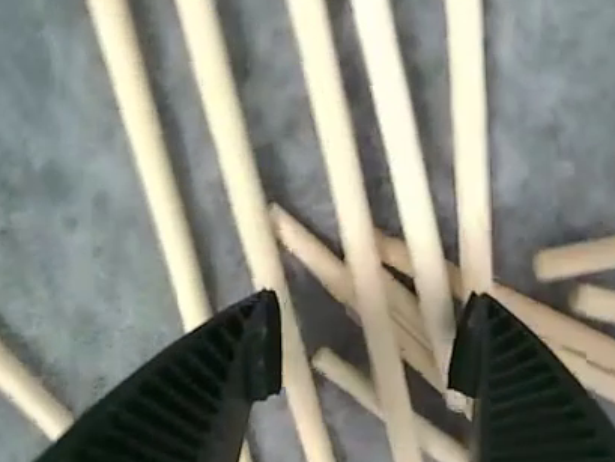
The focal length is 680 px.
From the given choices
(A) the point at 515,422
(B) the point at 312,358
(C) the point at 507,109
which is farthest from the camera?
(B) the point at 312,358

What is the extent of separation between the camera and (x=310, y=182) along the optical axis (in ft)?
0.398

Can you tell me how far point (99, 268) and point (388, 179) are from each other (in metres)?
0.057

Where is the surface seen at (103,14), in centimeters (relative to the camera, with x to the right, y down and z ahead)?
(-3.2, -3.4, 10.6)

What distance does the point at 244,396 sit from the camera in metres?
0.113

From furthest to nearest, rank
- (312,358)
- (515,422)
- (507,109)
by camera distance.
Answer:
1. (312,358)
2. (507,109)
3. (515,422)

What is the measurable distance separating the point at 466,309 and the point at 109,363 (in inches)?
2.83

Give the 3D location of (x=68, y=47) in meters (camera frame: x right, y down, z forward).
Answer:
(-0.039, -0.030, 0.112)

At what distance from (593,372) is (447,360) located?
0.099 ft

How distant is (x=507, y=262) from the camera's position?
0.126 m

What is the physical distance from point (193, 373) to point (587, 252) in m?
0.074

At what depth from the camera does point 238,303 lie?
0.122m

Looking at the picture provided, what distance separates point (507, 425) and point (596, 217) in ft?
0.161

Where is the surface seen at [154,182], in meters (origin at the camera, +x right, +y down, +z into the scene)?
(-0.026, -0.008, 0.118)

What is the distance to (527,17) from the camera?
108mm

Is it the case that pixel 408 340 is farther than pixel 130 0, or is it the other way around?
pixel 408 340

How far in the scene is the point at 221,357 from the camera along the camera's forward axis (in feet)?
0.360

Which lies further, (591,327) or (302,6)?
(591,327)

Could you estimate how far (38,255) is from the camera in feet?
0.421

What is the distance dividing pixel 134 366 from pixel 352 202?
5.8cm

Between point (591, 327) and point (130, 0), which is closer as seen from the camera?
point (130, 0)

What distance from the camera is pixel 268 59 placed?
0.367 feet

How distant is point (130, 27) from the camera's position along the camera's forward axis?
0.108 meters
